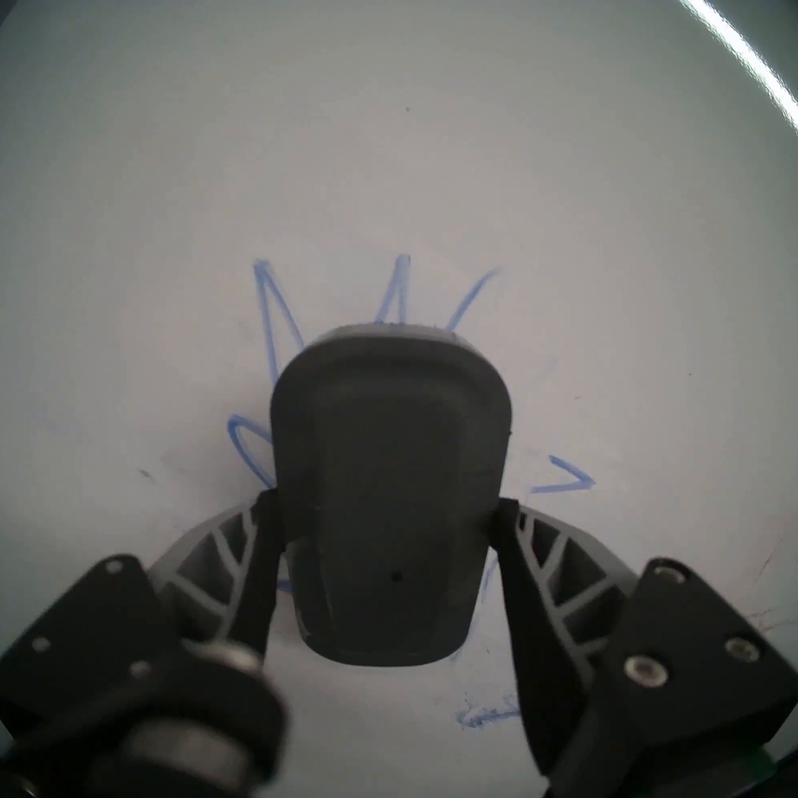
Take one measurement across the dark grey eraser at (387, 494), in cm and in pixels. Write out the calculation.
Actual size ≈ 6.0 cm
Edges: (278, 494), (498, 494)
Size in the image = 498 − 278 = 220 px
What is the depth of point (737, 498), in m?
0.169
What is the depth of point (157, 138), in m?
0.113
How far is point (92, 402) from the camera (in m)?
0.140
